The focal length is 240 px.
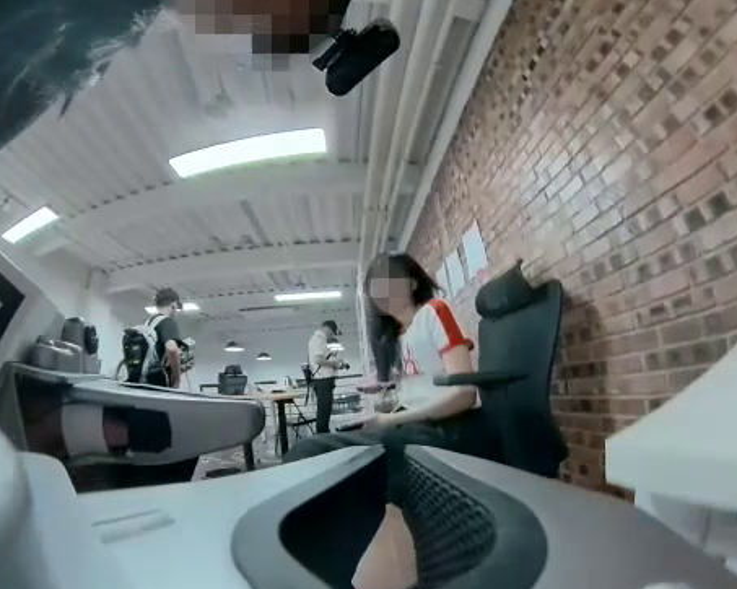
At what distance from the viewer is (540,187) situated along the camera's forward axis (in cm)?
77.0

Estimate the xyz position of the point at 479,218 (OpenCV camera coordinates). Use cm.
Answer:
(59.7, -42.9, 124.4)

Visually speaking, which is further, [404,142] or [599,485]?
[404,142]

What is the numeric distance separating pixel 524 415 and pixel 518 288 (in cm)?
43.8

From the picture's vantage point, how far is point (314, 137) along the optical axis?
1473 millimetres

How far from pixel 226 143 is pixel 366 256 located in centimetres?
236.5

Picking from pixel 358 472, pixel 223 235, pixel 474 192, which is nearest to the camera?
pixel 358 472

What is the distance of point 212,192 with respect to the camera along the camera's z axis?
84.56 inches

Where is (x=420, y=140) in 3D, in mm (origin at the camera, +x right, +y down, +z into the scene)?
(443, -1424, 2053)

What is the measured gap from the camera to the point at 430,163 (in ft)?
6.351

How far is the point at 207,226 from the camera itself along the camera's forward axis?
2.957 metres

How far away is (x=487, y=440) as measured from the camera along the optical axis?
498 millimetres

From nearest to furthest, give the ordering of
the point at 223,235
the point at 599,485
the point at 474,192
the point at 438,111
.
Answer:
the point at 599,485
the point at 474,192
the point at 438,111
the point at 223,235

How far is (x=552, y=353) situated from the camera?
579 millimetres

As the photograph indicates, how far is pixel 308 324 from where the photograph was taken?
14.455 ft

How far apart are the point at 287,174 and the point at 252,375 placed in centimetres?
344.9

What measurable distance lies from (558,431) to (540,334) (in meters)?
0.304

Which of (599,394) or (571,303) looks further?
(571,303)

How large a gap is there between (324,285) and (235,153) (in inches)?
116.55

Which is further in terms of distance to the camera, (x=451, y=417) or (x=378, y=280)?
(x=378, y=280)

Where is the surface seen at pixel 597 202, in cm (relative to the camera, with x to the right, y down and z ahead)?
(66.9, -29.9, 53.1)

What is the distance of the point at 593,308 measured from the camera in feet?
1.859

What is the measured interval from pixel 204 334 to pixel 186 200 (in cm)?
298.3
